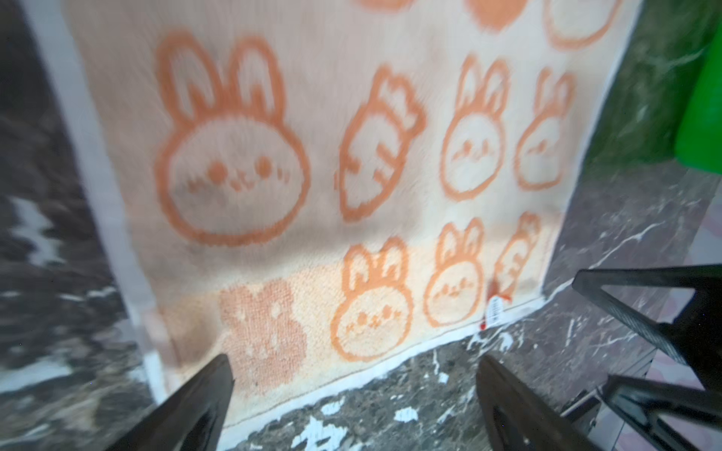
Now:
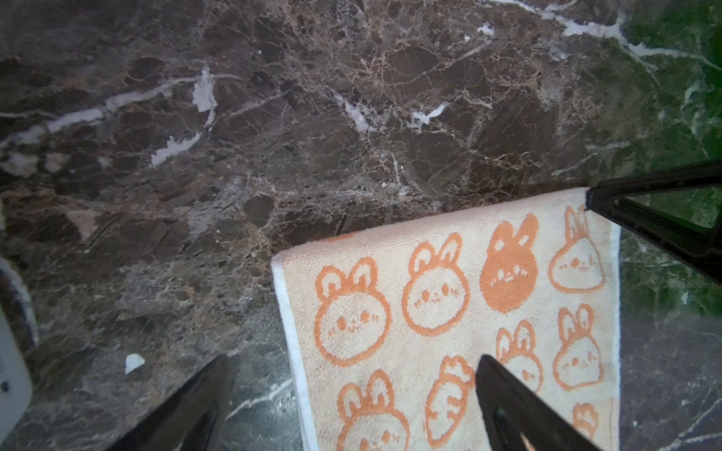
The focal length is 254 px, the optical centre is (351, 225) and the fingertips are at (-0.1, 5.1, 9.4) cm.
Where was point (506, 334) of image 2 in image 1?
[476, 69]
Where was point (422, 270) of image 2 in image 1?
out of view
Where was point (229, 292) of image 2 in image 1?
out of view
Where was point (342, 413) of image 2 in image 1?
[169, 100]
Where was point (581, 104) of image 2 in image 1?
out of view
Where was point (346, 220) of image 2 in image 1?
out of view
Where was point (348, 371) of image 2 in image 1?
[182, 5]
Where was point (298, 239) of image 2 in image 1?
out of view
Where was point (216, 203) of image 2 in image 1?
out of view
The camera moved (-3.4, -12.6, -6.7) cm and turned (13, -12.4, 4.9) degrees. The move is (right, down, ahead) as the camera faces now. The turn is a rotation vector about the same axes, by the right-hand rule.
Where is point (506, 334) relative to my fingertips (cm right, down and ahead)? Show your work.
Match in image 1: (476, 69)
Lens distortion: small
Without the rotation = (476, 69) rotated by (-13, 12.4, -4.9) degrees = (521, 114)
Shift in y = 114 - 334 = -220 px
Pixels from centre = 114 - 225 = -111 px
Depth = (focal length * move down - pixels from centre * move ahead) / shift = (254 * (-12.6) - (-111) * (-6.7)) / (-220) = (-3200.4 - 743.7) / (-220) = -3944.1 / (-220) = 17.9 cm
Right of the camera: about 11.0 cm
Down from the camera: about 7.2 cm
Offset = (right, down, depth) - fingertips = (11.0, 7.2, 17.9) - (-0.1, 5.1, 9.4) = (11.1, 2.1, 8.5) cm
Between the fingers? no
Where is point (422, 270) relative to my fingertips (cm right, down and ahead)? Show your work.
Match in image 1: out of view, so can't triangulate
Depth by eye: about 16.9 cm
Right of the camera: about 4.7 cm
Down from the camera: about 2.8 cm
Offset = (right, down, depth) - fingertips = (4.7, 2.8, 16.9) - (-0.1, 5.1, 9.4) = (4.8, -2.3, 7.5) cm
Between the fingers? no
